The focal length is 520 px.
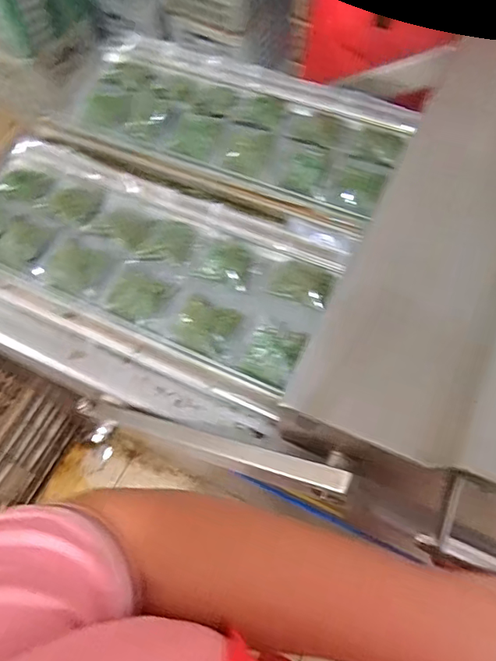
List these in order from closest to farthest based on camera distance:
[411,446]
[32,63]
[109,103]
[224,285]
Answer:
[411,446] < [224,285] < [109,103] < [32,63]

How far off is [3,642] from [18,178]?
763mm

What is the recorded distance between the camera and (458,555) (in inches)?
13.14

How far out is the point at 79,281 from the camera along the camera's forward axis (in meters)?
0.701

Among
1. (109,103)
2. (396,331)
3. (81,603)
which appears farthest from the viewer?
(109,103)

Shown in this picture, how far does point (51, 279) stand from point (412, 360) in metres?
0.501

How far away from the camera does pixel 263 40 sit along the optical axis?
1.903 m

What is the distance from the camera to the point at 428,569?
0.963 ft

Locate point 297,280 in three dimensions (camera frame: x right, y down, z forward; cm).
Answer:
(6.6, -6.7, 68.6)

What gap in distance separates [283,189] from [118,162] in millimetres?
269

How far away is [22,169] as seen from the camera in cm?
80.8

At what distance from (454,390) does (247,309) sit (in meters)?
0.328

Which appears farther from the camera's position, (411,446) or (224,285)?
(224,285)

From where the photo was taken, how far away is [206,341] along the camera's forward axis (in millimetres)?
651

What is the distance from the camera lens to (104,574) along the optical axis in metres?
0.233

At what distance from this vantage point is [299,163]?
0.758 meters

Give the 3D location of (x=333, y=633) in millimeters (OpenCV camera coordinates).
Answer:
(45, 158, 270)

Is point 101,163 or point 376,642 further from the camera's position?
point 101,163

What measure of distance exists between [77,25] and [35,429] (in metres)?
1.593

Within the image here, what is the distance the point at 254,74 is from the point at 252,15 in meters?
1.178

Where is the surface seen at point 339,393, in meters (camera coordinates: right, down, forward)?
(0.075, 0.051, 0.425)

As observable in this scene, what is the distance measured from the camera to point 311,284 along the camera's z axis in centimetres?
68.3

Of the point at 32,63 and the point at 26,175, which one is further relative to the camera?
the point at 32,63
